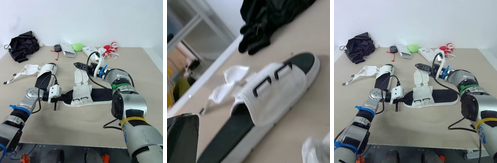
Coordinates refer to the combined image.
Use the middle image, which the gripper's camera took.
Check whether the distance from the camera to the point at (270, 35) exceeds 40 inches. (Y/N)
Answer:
N
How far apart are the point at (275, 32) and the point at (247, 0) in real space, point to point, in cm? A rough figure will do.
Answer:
13 centimetres
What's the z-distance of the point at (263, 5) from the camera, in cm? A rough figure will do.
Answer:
61 centimetres
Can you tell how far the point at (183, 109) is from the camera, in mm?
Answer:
712 millimetres
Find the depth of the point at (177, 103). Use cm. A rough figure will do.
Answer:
80 centimetres
